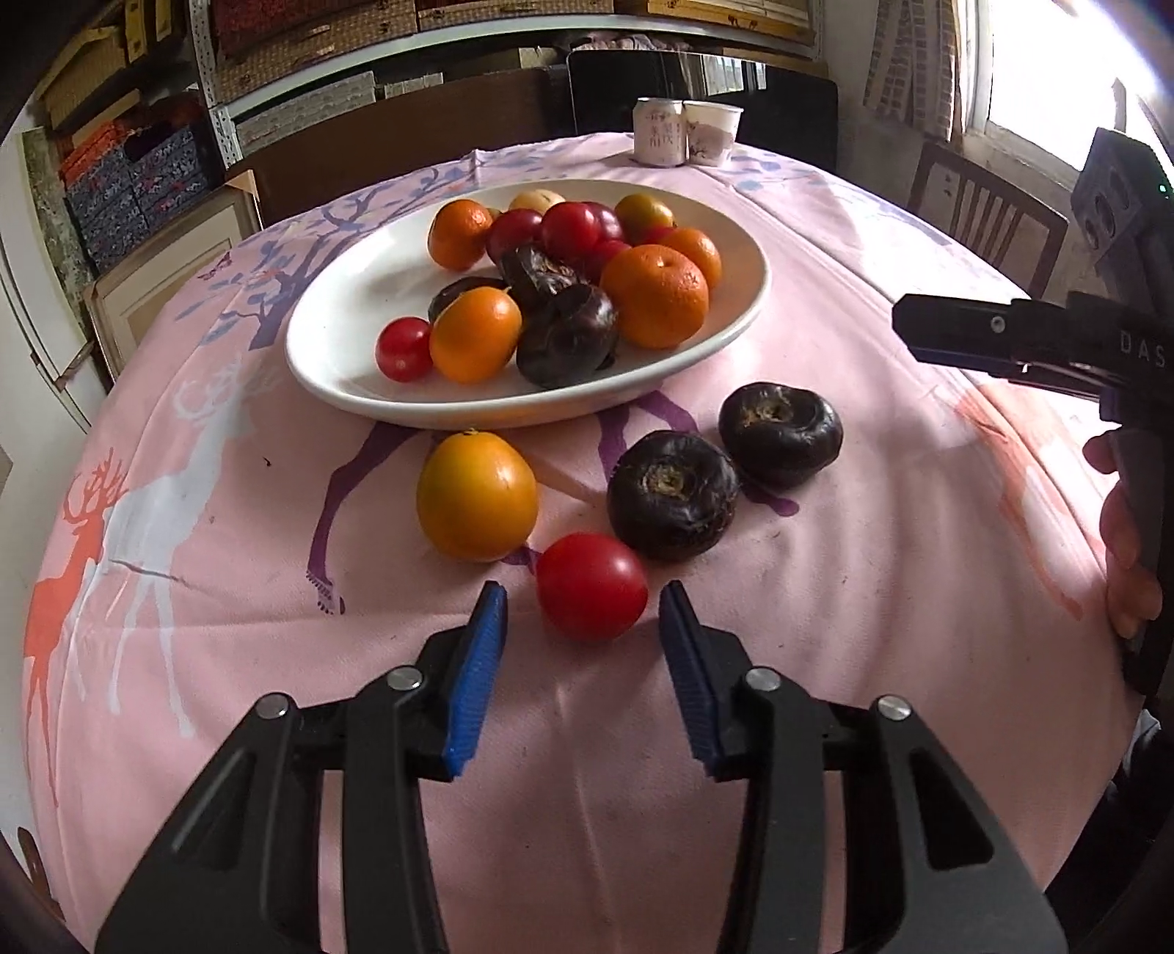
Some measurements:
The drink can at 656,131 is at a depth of 41 cm.
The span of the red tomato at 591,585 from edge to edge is 3 cm.
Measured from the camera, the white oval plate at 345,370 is 19 cm away.
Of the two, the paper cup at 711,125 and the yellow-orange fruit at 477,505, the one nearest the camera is the yellow-orange fruit.
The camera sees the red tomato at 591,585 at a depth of 11 cm.
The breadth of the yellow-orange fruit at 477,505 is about 4 cm.
